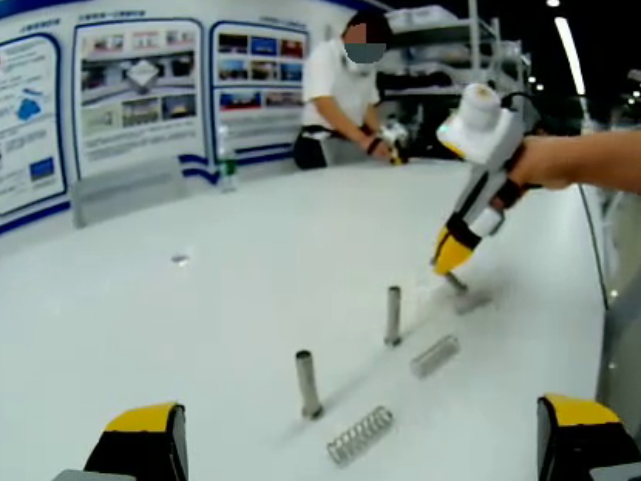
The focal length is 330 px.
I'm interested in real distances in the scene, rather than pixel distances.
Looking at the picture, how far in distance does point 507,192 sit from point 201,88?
235.8 centimetres

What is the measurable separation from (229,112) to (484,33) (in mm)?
2129

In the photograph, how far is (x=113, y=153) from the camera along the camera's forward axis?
5.876 feet

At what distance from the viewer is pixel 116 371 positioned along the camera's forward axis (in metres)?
0.26

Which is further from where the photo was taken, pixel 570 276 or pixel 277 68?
pixel 277 68

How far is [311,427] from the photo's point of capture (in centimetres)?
20.8

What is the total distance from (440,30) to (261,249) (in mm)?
2440

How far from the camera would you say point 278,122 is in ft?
8.69

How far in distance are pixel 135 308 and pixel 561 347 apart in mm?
502

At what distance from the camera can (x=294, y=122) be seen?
2748mm

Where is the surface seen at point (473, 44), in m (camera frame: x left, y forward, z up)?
(-0.994, 1.760, 1.356)

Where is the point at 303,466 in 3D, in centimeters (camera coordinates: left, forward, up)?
(1.5, 17.6, -14.6)

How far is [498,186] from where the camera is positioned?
0.28 meters

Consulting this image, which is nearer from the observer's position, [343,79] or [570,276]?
[570,276]

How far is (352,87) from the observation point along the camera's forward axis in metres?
1.51

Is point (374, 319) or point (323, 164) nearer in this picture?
point (374, 319)

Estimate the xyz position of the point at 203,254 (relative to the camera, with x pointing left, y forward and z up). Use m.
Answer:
(0.206, 0.547, -0.023)

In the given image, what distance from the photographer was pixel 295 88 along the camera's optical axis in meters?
2.66

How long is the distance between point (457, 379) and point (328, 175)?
43.91 inches

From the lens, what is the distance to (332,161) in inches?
64.31

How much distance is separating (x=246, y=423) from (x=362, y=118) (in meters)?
1.63

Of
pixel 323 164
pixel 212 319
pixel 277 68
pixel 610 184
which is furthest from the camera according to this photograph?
pixel 277 68

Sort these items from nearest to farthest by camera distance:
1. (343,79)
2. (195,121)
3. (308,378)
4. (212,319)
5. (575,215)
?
(308,378) < (212,319) < (575,215) < (343,79) < (195,121)
